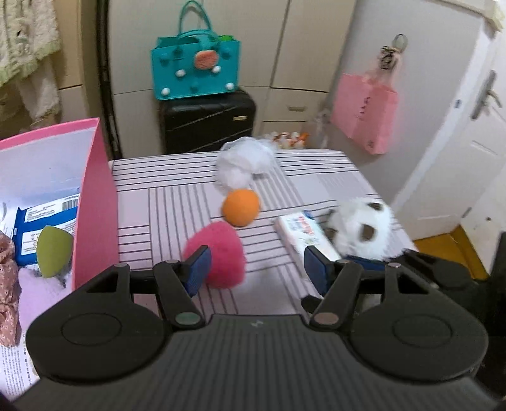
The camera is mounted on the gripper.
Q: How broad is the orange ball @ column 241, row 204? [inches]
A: Somewhere near 1.6in.
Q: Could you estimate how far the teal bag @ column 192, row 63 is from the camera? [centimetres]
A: 66.2cm.
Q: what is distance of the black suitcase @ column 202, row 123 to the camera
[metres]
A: The depth is 0.788m.
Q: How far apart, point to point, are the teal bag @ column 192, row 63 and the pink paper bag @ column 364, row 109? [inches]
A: Around 26.4in.
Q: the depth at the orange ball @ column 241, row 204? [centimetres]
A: Looks like 25.3cm.
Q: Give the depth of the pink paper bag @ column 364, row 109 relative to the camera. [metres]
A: Maybe 0.836m.
